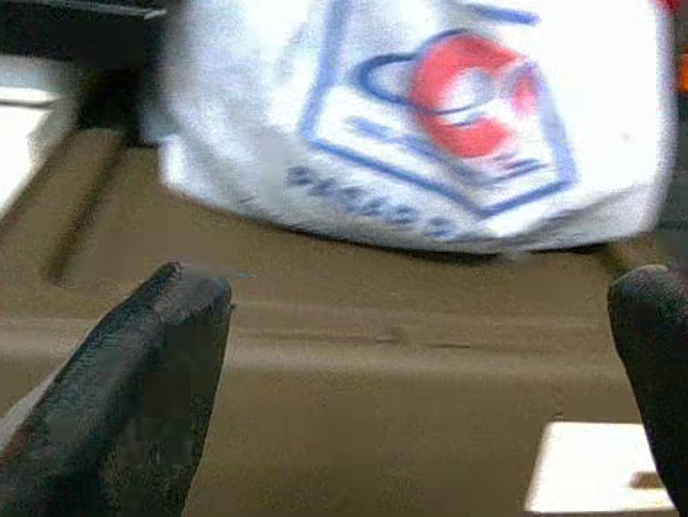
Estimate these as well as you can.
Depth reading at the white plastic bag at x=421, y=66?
~283 mm
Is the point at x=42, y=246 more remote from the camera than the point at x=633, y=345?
Yes
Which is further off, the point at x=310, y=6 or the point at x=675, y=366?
The point at x=310, y=6
